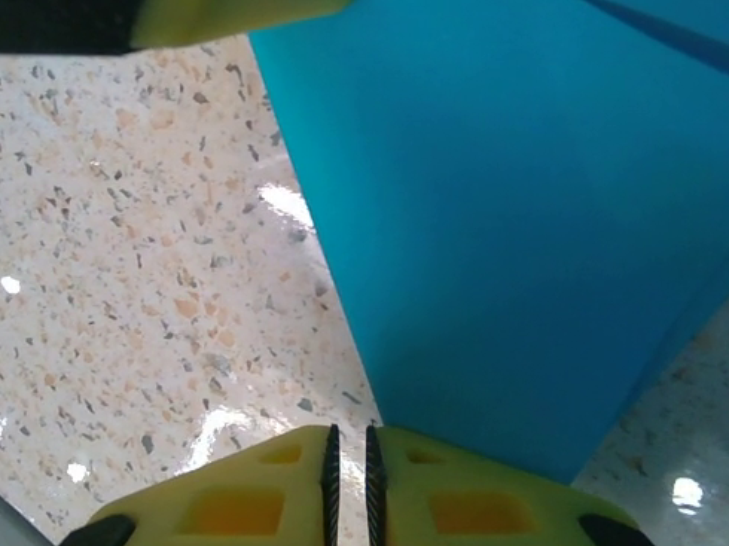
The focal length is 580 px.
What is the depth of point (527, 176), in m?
0.078
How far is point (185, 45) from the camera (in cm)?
5.2
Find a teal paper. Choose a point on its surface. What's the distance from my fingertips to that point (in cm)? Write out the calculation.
Where the fingertips would meet: pixel (353, 454), depth ≈ 9.3 cm
Teal paper: pixel (542, 191), depth ≈ 7.7 cm
Forward = object depth − fingertip depth = 7.7 − 9.3 = -1.6 cm
Right of the fingertips ≈ 2.5 cm
Down from the fingertips ≈ -4.1 cm
Distance = √(forward² + right² + down²) = √((-1.6)² + 2.5² + (-4.1)²) = 5.1 cm
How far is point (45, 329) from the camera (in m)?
0.140
